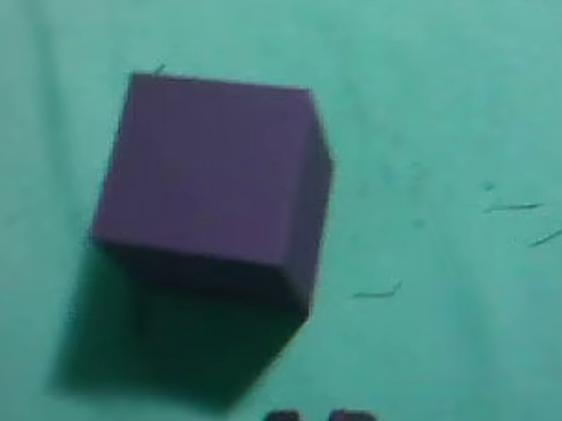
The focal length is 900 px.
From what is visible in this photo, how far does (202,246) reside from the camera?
247mm

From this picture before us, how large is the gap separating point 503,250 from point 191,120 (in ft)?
0.354

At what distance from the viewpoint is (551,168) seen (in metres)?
0.297

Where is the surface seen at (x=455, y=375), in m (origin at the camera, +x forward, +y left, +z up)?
(0.276, -0.054, -0.051)

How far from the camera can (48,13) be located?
35.5cm

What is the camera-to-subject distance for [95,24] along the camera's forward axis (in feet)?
1.145

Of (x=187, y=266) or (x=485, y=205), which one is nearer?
(x=187, y=266)

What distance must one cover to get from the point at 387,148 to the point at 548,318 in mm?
78

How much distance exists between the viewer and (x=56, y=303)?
307 mm

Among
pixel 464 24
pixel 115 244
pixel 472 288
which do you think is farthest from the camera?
pixel 464 24

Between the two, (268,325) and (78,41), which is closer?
(268,325)

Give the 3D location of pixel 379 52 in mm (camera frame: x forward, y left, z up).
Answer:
(325, -36, 57)

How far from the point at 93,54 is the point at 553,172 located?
0.568 feet

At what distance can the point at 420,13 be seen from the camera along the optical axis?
12.94 inches

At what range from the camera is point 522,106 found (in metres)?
0.308

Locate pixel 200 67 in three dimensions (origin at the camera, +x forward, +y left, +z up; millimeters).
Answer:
(334, 29, 52)

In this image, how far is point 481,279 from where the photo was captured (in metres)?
0.286

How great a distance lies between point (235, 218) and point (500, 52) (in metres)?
0.126

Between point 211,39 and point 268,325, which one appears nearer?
point 268,325

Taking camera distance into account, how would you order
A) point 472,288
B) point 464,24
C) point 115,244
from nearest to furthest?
point 115,244 < point 472,288 < point 464,24

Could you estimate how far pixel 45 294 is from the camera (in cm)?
30.9

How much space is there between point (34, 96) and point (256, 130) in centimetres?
11.8

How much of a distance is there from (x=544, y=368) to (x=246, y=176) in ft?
0.355
